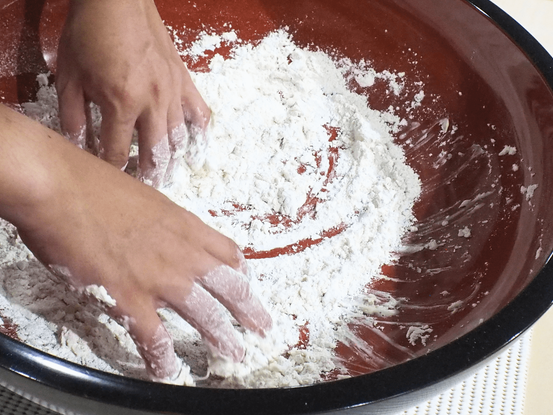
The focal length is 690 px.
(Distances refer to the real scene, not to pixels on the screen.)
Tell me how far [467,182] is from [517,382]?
0.65ft

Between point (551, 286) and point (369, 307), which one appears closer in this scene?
point (551, 286)

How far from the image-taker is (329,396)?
0.41 m

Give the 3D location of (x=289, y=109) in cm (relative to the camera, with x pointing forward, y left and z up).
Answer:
(79, -1, 11)

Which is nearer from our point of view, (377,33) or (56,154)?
(56,154)

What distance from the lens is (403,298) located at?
25.1 inches

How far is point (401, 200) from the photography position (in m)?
0.72

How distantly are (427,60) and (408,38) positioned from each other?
34 mm

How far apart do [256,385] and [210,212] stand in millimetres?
216

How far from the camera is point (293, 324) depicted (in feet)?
1.98

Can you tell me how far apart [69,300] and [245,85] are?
1.14 feet

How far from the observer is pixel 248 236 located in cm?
69

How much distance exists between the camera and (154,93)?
25.5 inches

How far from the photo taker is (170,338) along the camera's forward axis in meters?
0.50

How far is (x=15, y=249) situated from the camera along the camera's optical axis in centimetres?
59

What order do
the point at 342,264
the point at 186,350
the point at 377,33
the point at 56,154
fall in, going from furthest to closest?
the point at 377,33
the point at 342,264
the point at 186,350
the point at 56,154

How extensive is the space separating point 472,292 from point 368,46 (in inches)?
13.1

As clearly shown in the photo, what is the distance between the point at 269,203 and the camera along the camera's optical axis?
0.72 m

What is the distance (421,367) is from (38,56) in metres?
0.53

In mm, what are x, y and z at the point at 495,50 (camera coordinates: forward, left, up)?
(696, -214, 154)

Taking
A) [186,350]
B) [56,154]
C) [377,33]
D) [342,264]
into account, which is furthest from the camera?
[377,33]

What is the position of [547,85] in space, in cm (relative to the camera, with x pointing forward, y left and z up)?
(64, -24, 11)

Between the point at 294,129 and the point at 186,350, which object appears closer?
the point at 186,350
